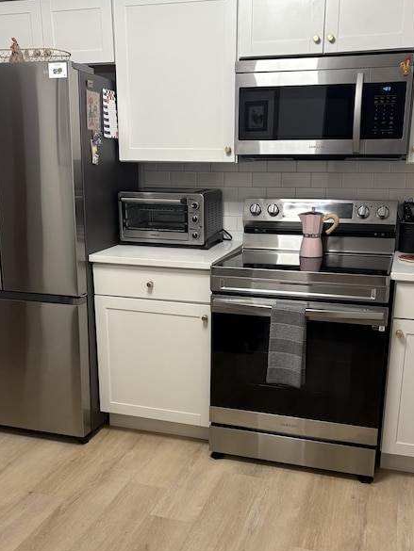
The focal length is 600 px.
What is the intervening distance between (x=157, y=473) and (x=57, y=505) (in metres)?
0.47

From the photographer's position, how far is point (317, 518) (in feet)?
7.70

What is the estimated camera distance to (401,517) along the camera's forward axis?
235 centimetres

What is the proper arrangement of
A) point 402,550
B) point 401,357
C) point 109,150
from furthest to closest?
point 109,150 > point 401,357 > point 402,550

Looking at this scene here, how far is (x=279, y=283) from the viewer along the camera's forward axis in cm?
258

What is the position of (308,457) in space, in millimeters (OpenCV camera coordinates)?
(460, 822, 2672)

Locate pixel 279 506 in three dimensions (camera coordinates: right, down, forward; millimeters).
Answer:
(300, 955, 2432)

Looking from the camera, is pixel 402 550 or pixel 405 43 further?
pixel 405 43

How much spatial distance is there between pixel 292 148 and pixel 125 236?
96cm

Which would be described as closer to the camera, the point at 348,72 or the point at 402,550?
the point at 402,550

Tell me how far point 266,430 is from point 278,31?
1.80 meters

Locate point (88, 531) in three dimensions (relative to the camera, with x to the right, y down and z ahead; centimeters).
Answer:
(-46, 99, 226)

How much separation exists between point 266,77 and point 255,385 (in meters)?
1.39

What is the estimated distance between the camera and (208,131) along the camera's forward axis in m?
2.95

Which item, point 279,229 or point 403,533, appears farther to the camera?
point 279,229

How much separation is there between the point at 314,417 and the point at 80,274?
126 centimetres

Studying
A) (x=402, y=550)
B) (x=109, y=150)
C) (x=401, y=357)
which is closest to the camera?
(x=402, y=550)

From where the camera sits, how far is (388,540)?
221 cm

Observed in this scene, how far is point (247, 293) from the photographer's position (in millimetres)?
2628

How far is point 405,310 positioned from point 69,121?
5.40 feet

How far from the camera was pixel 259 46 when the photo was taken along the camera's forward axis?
280 centimetres

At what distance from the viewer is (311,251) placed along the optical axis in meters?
2.82

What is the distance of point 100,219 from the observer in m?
2.98
